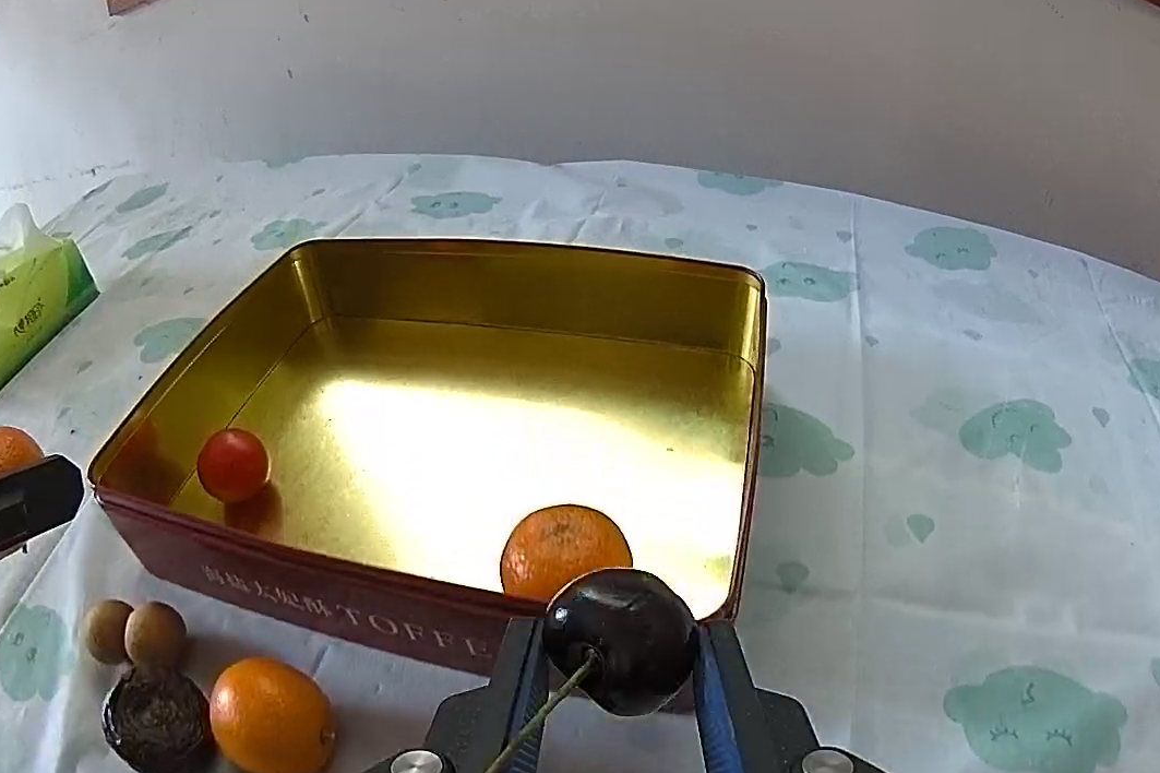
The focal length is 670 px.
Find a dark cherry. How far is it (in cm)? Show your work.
Position in the image: (625, 616)
Edges: (569, 584), (677, 691)
Apparent size = sqrt((677 - 569)^2 + (691 - 584)^2) = 152 px
True size ≈ 2.7 cm
Depth = focal length * true size / apparent size = 670 * 2.7 / 152 = 11.9 cm
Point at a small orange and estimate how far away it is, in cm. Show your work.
Position in the image: (553, 547)
Edges: (501, 573), (616, 524)
Apparent size = sqrt((616 - 501)^2 + (573 - 524)^2) = 125 px
True size ≈ 3.8 cm
Depth = focal length * true size / apparent size = 670 * 3.8 / 125 = 20.4 cm
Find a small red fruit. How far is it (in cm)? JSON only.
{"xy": [231, 459], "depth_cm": 23.4}
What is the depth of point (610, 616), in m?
0.112
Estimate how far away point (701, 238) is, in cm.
39.8
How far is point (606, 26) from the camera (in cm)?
50.4
